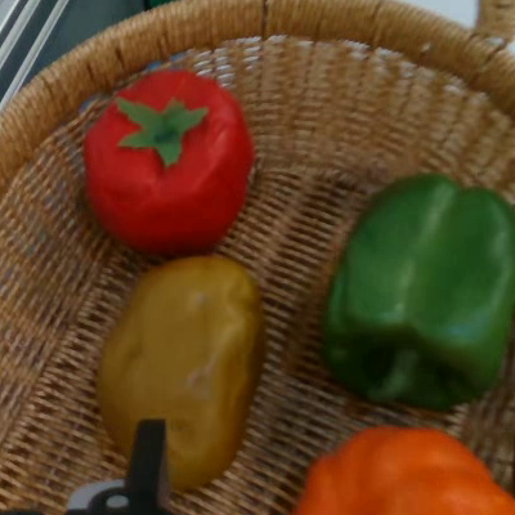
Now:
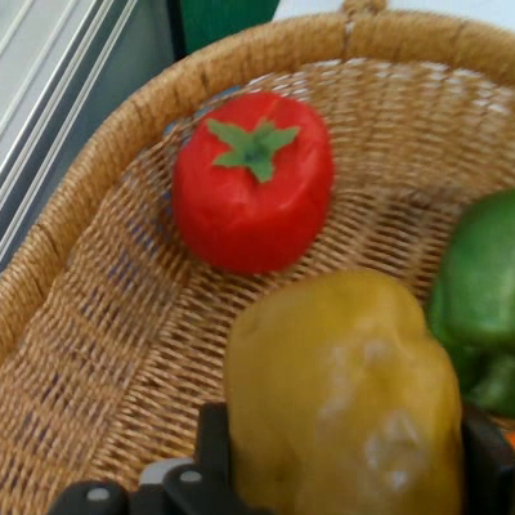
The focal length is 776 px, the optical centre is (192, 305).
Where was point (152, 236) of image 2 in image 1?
[72, 214]
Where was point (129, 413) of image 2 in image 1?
[43, 396]
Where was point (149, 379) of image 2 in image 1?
[65, 360]
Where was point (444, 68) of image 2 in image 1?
[365, 47]
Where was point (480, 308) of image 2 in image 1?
[376, 300]
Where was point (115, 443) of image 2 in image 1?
[27, 426]
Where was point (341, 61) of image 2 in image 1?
[262, 38]
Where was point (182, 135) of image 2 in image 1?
[99, 112]
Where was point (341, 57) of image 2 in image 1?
[261, 34]
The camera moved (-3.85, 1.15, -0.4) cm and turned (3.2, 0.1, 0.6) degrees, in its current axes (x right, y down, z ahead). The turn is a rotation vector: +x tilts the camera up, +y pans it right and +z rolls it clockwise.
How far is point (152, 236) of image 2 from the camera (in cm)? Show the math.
Same point in image 1: (72, 214)
Lens distortion: small
With the camera's turn undone = (72, 214) rotated by (-3.2, -0.1, -0.6) degrees = (70, 259)
Parallax in x = 70 - 152 = -82 px
Pixels from centre = 70 - 192 = -122 px
Depth = (focal length * move right - pixels from centre * move ahead) / parallax = (776 * (-3.85) - (-122) * (-0.4)) / (-82) = (-2987.6 - 48.8) / (-82) = -3036.4 / (-82) = 37.0 cm
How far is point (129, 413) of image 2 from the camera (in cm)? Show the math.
Same point in image 1: (43, 396)
Lens distortion: small
With the camera's turn undone = (43, 396) rotated by (-3.2, -0.1, -0.6) degrees = (42, 442)
Parallax in x = 42 - 129 = -87 px
Pixels from centre = 42 - 192 = -150 px
Depth = (focal length * move right - pixels from centre * move ahead) / parallax = (776 * (-3.85) - (-150) * (-0.4)) / (-87) = (-2987.6 - 60) / (-87) = -3047.6 / (-87) = 35.0 cm
